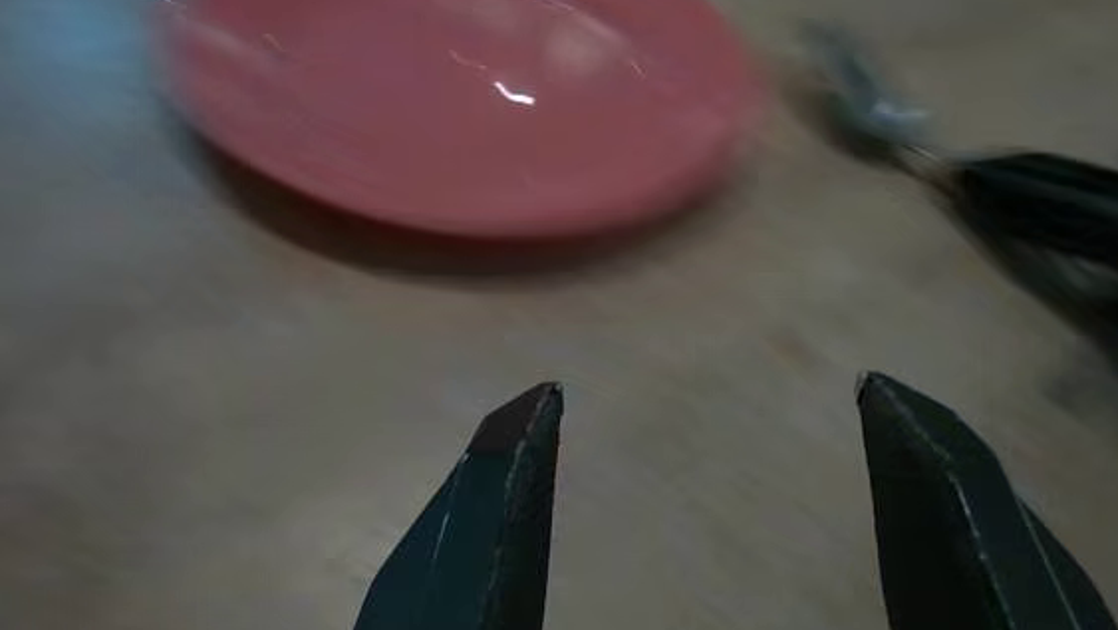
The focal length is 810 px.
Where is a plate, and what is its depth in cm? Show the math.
Pixel: (465, 70)
Edge pixels: (169, 70), (751, 70)
Span in pixels = 751 - 169 = 582 px
True span ≈ 20.5 cm
Distance from the camera = focal length * true span / span in pixels = 810 * 20.5 / 582 = 28.5 cm
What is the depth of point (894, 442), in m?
0.092
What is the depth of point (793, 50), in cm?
35.9
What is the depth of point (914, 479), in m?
0.086
